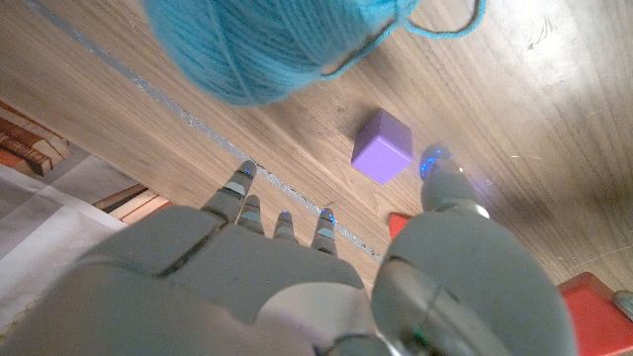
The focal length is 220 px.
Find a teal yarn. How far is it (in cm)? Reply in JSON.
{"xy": [251, 47], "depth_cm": 10.1}
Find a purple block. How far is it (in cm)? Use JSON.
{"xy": [381, 156], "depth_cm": 19.3}
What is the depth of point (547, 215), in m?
0.245
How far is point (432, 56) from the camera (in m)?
0.168
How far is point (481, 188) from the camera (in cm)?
24.2
